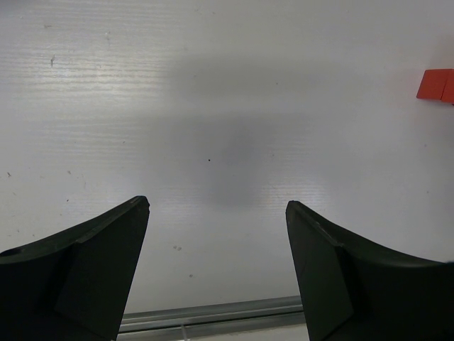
Width-wise, the red-orange block @ (434, 81) comes in at 2.3 cm.
From where the picture was taken, the red-orange block @ (434, 81) is about 28.2 cm away.
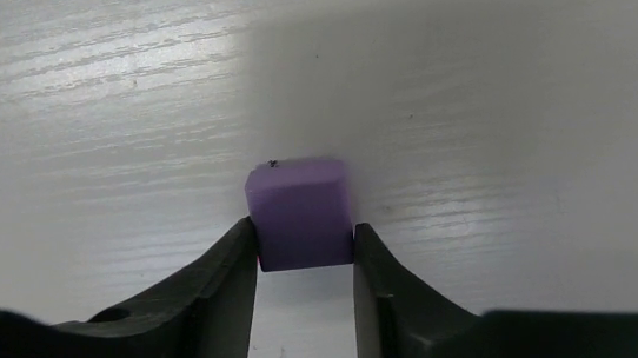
Width-wise, the lilac block @ (298, 199) comes in at 2.9 cm.
From where the picture was taken, the lilac block @ (298, 199) is about 13.3 cm away.
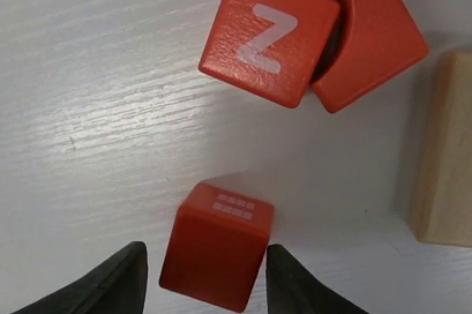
Width-wise, the red-orange cube @ (218, 243) comes in at 2.9 cm.
From where the picture was taken, the red-orange cube @ (218, 243) is about 13.8 cm away.
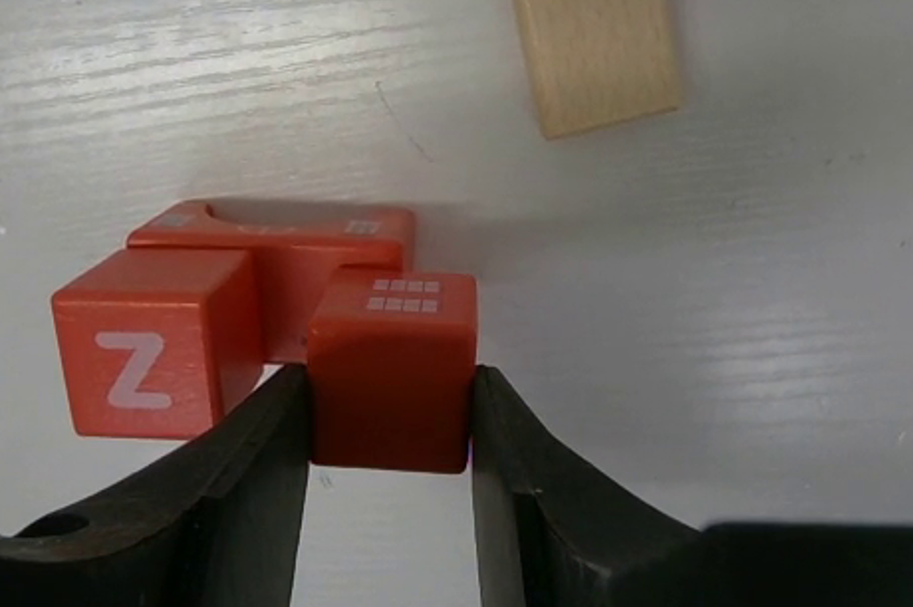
From where the picture was taken, the red-orange block @ (157, 330) is about 13.8 cm away.
